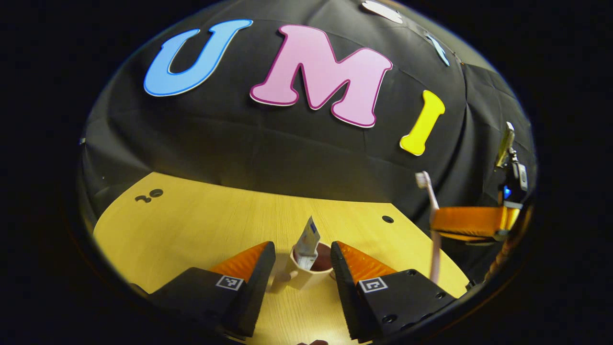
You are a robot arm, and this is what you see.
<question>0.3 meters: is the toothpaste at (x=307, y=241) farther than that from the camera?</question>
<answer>No.</answer>
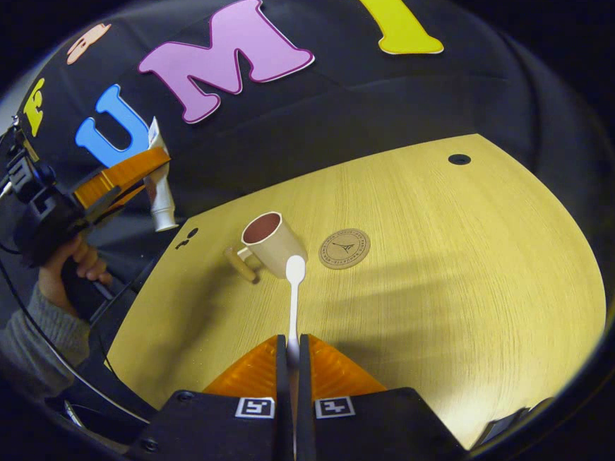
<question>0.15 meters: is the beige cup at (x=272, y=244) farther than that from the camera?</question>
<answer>Yes.</answer>
